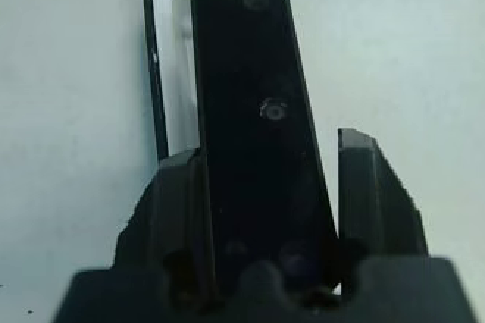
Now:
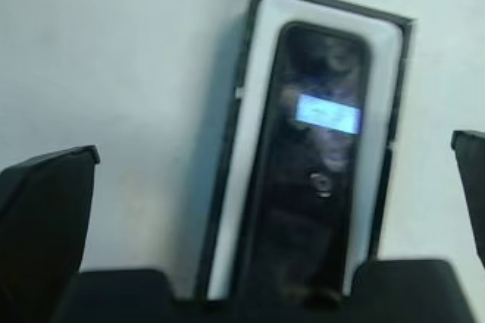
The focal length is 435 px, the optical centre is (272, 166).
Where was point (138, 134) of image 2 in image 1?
[95, 125]
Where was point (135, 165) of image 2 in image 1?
[99, 149]
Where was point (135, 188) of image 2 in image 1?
[104, 167]
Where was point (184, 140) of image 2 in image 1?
[133, 119]
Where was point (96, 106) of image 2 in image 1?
[56, 114]
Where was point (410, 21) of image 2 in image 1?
out of view
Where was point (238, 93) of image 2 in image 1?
[154, 58]
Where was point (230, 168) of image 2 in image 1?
[163, 115]
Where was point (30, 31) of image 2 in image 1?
out of view
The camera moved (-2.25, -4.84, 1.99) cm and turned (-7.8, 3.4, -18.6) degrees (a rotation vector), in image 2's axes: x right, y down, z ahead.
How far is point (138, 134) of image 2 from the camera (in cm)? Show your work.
Match in image 1: (95, 125)
Lens distortion: small
With the camera's turn undone = (95, 125) rotated by (7.8, -3.4, 18.6) degrees = (92, 1)
Parallax in y = 1 - 134 = -133 px
Pixels from centre = 1 - 166 = -165 px
Depth = (focal length * move down - pixels from centre * move ahead) / parallax = (435 * (-4.84) - (-165) * 1.99) / (-133) = (-2105.4 - (-328.35)) / (-133) = -1777.05 / (-133) = 13.4 cm
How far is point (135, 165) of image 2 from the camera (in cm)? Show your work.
Match in image 1: (99, 149)
Lens distortion: small
With the camera's turn undone = (99, 149) rotated by (7.8, -3.4, 18.6) degrees = (89, 27)
Parallax in y = 27 - 165 = -138 px
Pixels from centre = 27 - 166 = -139 px
Depth = (focal length * move down - pixels from centre * move ahead) / parallax = (435 * (-4.84) - (-139) * 1.99) / (-138) = (-2105.4 - (-276.61)) / (-138) = -1828.79 / (-138) = 13.3 cm
